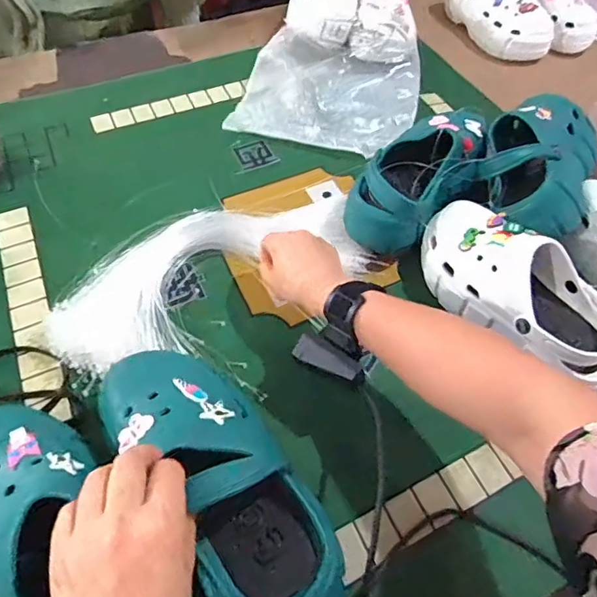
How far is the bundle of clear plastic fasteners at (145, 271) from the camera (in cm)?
61.0
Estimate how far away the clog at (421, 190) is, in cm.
67.0
